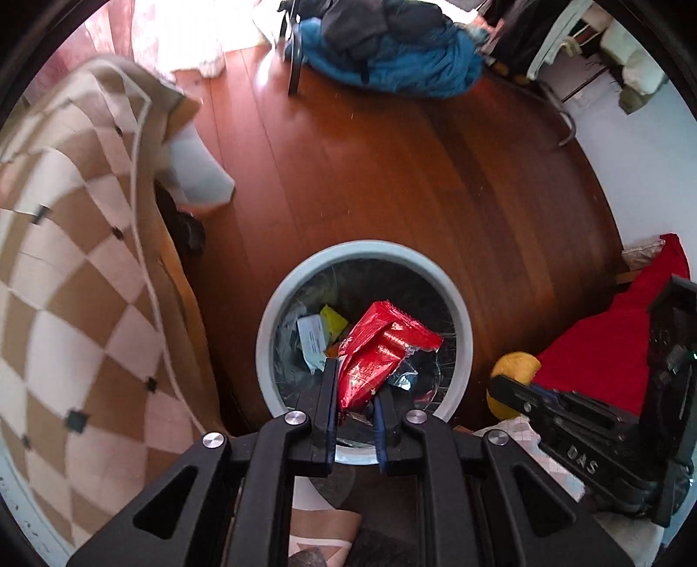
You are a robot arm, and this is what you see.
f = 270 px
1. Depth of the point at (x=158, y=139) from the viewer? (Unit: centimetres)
~22.2 cm
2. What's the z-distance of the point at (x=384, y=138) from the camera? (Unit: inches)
~24.9 in
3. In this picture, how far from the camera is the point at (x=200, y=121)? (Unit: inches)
~20.6 in
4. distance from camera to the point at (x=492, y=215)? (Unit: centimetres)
~68.6 cm
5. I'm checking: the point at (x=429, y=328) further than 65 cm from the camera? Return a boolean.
False
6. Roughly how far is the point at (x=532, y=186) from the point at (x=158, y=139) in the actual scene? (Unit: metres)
~1.090 m
